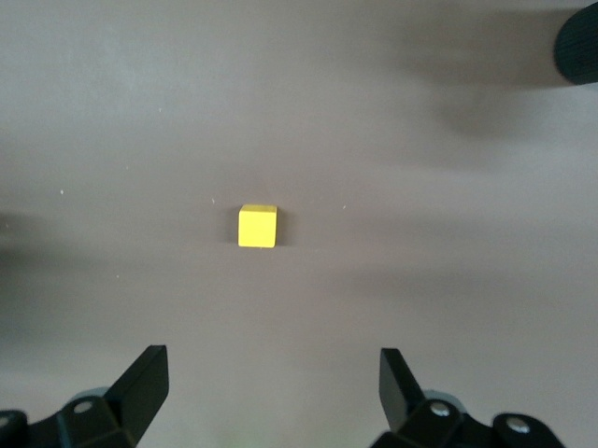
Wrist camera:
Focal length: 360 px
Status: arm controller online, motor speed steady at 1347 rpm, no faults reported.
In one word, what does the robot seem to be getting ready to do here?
Grasping

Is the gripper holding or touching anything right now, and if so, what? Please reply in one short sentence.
The gripper isn't holding or touching anything.

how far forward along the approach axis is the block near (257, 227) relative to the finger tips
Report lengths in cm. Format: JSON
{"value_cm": 32.4}

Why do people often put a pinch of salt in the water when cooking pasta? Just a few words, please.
To season the pasta

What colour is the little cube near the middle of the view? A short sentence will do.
The little cube is yellow.

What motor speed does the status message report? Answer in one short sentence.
The reported motor speed is 1347 rpm.

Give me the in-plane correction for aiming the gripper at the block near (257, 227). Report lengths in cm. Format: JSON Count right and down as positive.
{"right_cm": -4.5, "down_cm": -2.0}

